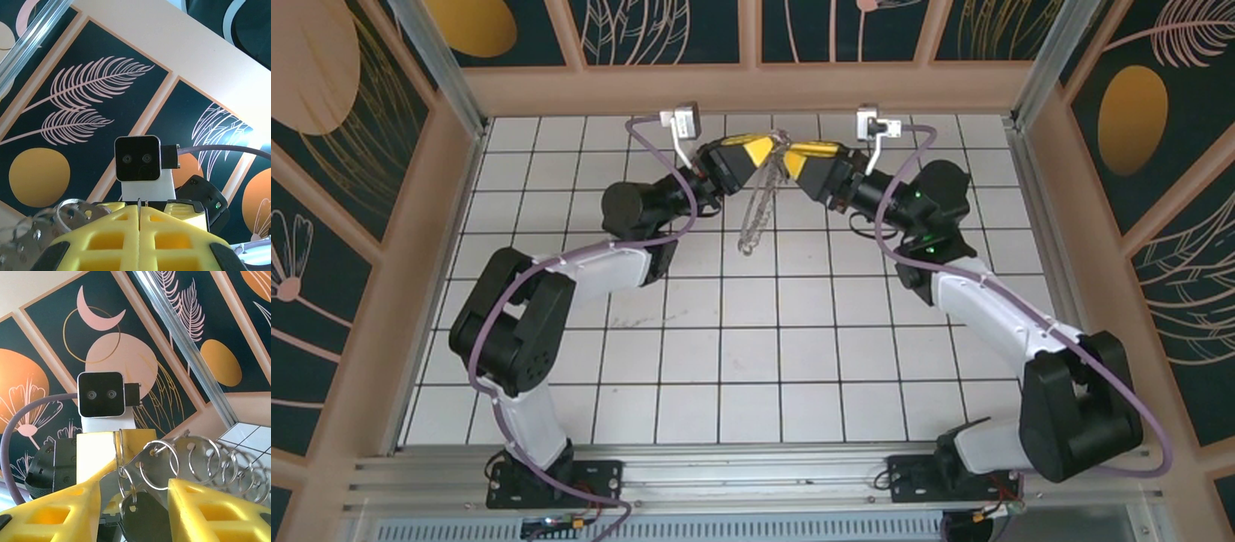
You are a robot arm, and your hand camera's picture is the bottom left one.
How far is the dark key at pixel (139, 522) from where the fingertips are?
1.5 centimeters
